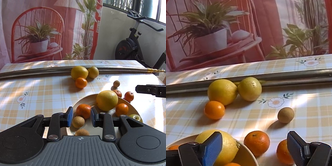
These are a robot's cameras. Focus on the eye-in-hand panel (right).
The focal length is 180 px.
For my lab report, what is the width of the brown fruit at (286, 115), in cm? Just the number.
3
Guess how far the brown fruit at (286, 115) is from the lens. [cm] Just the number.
28
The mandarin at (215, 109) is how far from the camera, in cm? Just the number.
33
